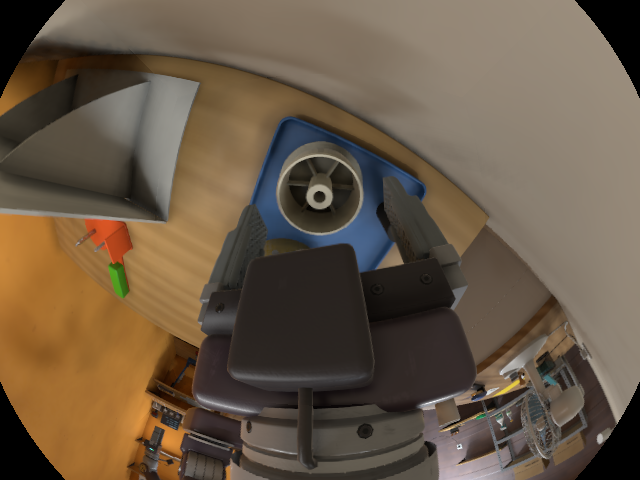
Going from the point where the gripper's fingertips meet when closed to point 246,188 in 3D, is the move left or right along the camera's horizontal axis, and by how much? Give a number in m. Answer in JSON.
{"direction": "left", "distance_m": 0.085}

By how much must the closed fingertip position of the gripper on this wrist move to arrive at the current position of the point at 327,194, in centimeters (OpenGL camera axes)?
(0.5, 1.1, -1.6)

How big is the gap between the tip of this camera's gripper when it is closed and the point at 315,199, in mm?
26

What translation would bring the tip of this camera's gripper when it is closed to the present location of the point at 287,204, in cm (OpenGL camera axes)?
(-3.2, 0.8, -4.1)

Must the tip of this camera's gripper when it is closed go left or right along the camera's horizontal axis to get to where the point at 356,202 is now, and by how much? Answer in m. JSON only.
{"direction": "right", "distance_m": 0.032}

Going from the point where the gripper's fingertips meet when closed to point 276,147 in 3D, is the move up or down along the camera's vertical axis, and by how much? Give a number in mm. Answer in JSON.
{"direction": "up", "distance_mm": 68}

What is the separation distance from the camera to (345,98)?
13.1 centimetres

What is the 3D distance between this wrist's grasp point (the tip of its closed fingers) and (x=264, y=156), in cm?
10.1

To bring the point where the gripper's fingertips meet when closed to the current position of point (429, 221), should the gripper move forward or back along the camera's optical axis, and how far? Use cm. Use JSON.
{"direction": "back", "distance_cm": 5.8}

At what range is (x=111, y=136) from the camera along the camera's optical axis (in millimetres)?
137

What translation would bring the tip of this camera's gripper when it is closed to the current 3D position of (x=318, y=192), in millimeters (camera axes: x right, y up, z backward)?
(-2, 20, -46)

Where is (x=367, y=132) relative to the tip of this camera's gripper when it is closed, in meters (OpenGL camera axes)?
(0.048, 0.084, -0.037)

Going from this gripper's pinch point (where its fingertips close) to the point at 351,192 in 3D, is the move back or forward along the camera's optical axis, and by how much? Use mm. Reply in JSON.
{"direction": "forward", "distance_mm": 62}

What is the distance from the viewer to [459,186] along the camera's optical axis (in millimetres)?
210

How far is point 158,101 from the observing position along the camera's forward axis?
16.4cm

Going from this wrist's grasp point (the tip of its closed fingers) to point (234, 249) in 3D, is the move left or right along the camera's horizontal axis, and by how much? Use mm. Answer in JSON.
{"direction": "left", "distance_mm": 51}

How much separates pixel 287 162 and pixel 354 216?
0.295 ft

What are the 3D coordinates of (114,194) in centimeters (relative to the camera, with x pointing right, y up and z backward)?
(-28.1, 6.2, -18.5)

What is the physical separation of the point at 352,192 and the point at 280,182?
8.1 centimetres

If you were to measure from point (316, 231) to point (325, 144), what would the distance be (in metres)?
0.09
